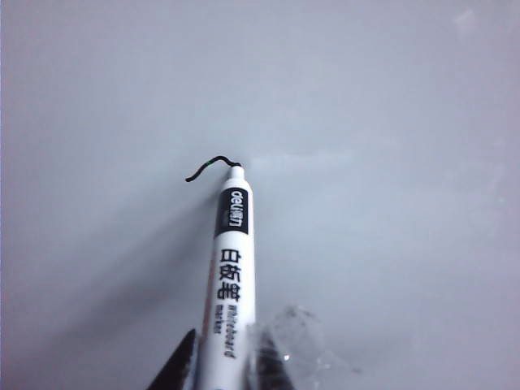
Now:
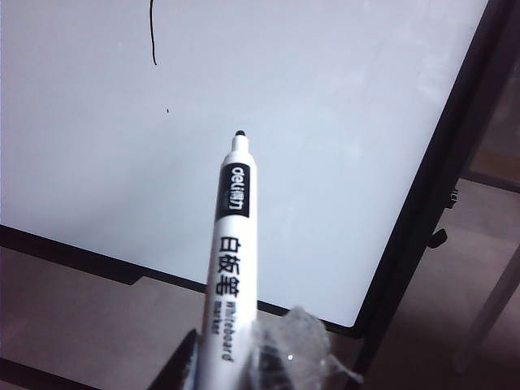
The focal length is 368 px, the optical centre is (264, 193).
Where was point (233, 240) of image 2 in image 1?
moved
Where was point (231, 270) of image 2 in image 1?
moved
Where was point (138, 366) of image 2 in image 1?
out of view
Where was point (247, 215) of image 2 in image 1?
moved
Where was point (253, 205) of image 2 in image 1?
moved
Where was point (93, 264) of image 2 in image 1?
out of view
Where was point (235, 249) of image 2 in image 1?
moved
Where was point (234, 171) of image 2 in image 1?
moved
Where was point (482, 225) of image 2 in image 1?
out of view
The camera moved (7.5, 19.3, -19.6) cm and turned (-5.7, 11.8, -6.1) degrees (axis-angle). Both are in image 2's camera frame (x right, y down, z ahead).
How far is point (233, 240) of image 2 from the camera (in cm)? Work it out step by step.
Same point in image 1: it moved, so can't triangulate
Depth by eye ≈ 10.9 cm
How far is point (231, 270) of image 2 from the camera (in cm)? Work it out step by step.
Same point in image 1: it moved, so can't triangulate
Depth by eye ≈ 10.2 cm
